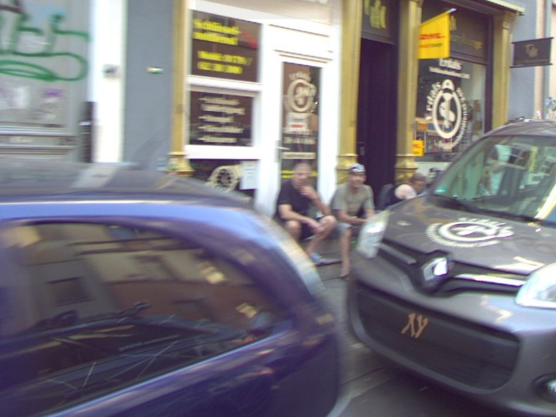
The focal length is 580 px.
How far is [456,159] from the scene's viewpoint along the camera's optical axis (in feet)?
15.1

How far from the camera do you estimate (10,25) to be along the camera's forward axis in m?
4.57

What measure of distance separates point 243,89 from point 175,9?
1247mm

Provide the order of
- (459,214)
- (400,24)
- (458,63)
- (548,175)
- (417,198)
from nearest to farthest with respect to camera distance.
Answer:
(459,214), (417,198), (548,175), (400,24), (458,63)

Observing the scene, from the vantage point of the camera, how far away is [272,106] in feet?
20.9

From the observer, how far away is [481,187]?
4.18 m

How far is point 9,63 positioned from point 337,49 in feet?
12.5

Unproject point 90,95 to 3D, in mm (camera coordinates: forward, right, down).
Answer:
(5012, -1652, -959)

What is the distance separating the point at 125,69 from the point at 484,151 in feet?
10.1

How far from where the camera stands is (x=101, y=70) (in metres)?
4.89

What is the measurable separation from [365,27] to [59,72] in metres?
3.98

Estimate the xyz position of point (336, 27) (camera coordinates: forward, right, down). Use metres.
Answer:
(6.86, 0.71, -2.11)

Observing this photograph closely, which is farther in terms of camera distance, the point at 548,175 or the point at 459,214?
the point at 548,175

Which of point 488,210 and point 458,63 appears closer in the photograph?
point 488,210

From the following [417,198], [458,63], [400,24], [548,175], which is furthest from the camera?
[458,63]

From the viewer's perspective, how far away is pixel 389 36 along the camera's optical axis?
759cm

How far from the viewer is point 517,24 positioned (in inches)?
362

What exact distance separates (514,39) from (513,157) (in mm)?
4673

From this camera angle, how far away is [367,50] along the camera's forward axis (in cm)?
790

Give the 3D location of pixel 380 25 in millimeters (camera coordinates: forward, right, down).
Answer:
(7439, 1351, -2310)

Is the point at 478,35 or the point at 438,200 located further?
the point at 478,35

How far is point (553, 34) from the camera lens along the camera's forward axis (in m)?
9.97

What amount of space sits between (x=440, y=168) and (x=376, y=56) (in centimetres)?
360
